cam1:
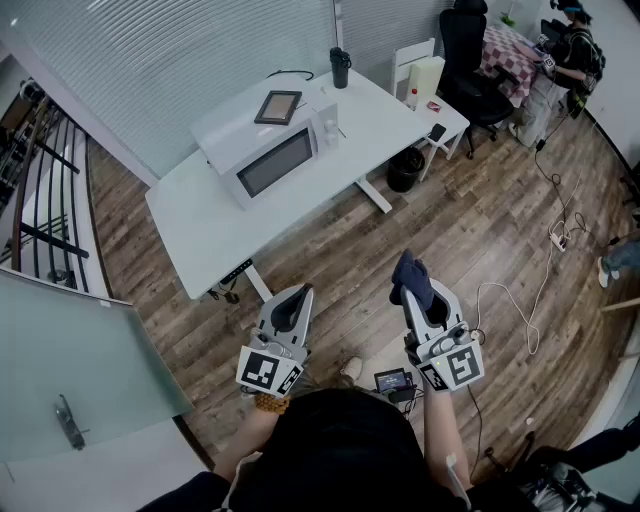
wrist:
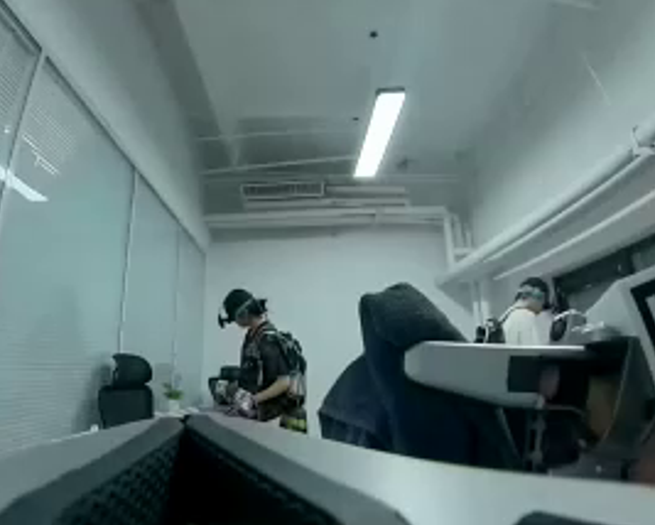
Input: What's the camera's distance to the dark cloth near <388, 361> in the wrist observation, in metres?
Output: about 0.23 meters
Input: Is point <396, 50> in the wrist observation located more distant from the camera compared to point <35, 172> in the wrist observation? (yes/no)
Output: yes
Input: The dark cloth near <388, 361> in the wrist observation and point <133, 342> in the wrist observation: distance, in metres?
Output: about 2.11 meters
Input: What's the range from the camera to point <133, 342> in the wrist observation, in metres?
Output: about 1.95 meters
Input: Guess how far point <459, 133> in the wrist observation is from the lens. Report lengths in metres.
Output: about 3.60 meters
